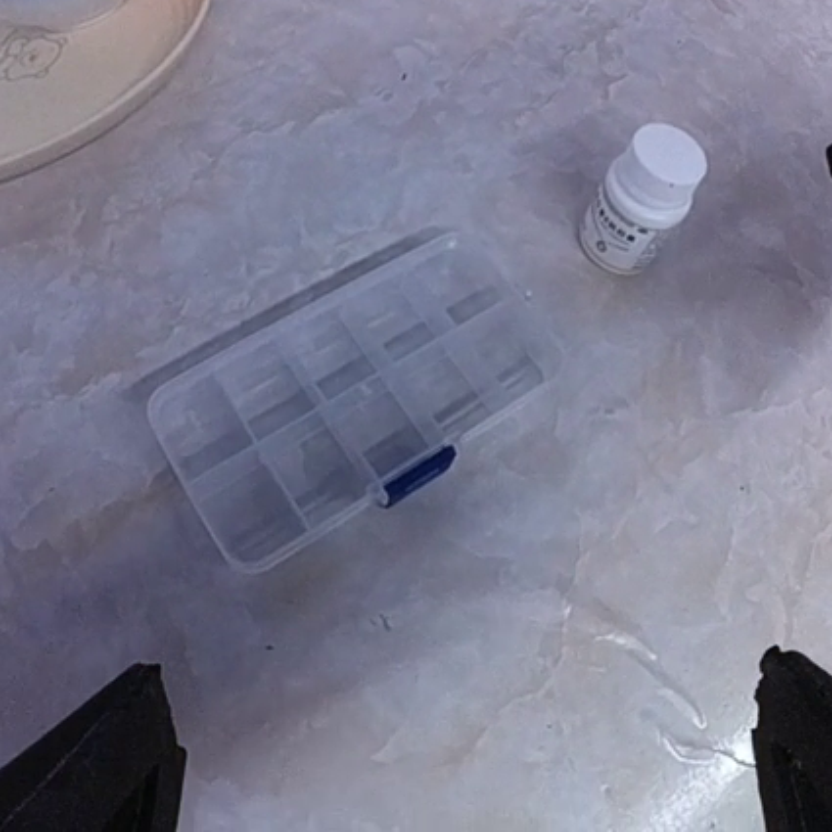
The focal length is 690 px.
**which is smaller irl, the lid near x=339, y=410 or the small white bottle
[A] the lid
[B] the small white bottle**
[B]

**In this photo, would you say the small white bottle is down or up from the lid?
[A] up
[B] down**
[A]

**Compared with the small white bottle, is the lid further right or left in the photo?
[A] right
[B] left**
[B]

